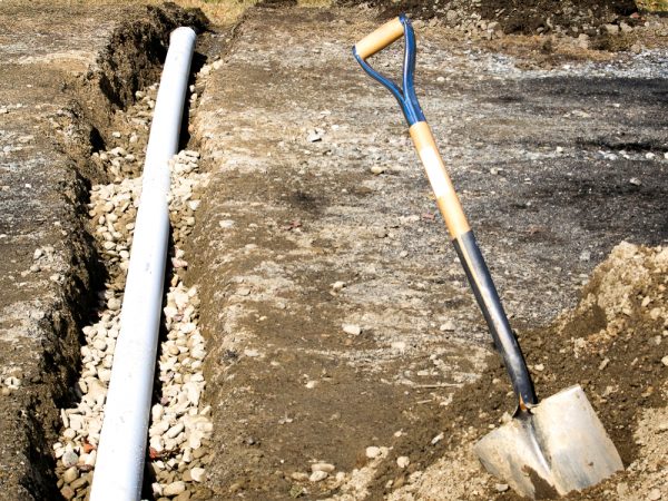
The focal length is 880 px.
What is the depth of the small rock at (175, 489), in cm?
428.9
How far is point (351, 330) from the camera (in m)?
4.945
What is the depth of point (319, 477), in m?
4.082
